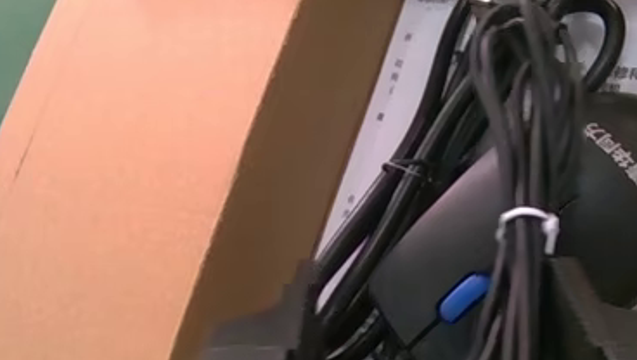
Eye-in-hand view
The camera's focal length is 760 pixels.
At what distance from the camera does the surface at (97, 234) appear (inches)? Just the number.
11.2

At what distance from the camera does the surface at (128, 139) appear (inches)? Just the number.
11.8

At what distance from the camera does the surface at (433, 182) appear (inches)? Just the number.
9.4

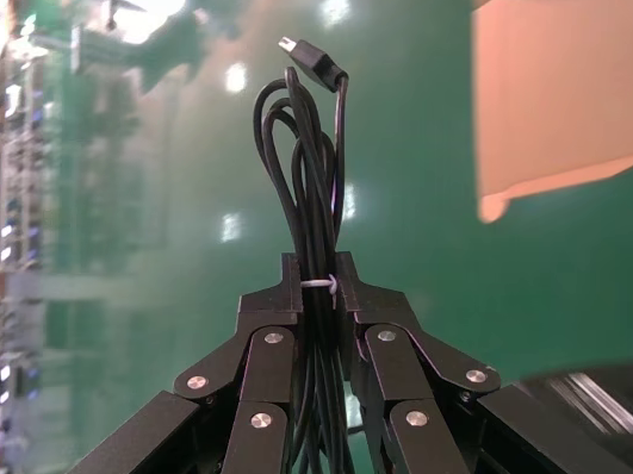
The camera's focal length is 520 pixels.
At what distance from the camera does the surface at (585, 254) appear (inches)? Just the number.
21.4

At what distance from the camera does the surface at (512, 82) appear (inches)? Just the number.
23.2

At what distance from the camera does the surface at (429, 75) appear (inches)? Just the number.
28.6

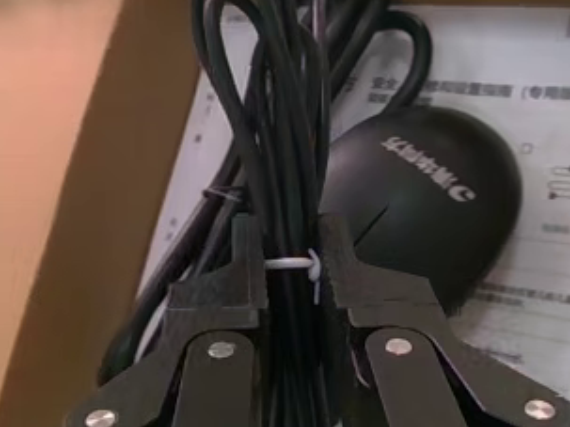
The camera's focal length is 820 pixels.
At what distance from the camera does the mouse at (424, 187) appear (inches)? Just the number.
9.4

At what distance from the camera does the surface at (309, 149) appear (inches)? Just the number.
6.4

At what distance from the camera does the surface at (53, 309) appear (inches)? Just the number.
10.2

